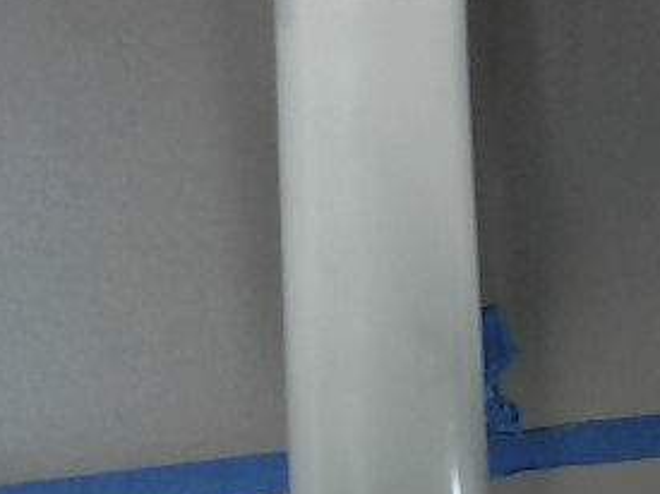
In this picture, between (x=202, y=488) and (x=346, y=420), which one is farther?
(x=202, y=488)

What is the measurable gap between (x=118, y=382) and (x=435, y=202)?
0.348 ft

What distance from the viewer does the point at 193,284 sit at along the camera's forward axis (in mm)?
213

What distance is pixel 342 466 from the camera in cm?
12.6

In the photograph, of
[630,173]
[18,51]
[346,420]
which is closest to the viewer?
[346,420]

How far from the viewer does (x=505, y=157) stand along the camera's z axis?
0.21m

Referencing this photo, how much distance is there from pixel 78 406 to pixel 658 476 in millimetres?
121

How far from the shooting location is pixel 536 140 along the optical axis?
21.4 centimetres

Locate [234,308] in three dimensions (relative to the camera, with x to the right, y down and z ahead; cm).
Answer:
(-1.9, 1.2, 21.5)

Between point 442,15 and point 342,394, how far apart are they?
1.79 inches

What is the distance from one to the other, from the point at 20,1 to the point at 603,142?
11.1cm

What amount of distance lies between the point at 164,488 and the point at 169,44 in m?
0.09

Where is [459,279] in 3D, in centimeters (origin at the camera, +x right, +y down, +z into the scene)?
(1.5, 0.4, 13.0)

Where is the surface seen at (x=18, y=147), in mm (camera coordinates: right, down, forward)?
(-57, -18, 202)

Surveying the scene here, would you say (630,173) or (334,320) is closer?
(334,320)

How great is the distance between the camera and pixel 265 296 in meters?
0.21

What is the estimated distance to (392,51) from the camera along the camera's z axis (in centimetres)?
12.9

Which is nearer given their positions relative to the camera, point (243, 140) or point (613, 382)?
point (243, 140)

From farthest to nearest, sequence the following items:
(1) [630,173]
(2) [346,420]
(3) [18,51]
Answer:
(1) [630,173] → (3) [18,51] → (2) [346,420]

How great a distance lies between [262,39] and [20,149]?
0.159 feet

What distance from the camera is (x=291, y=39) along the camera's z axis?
0.439 feet

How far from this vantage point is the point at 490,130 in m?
0.21

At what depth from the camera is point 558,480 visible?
0.23m
